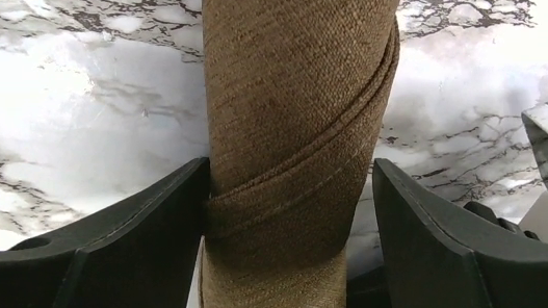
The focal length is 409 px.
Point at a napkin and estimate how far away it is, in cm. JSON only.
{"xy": [295, 62], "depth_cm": 10.9}
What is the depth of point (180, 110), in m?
0.140
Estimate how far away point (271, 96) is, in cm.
11.3
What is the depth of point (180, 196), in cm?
11.6
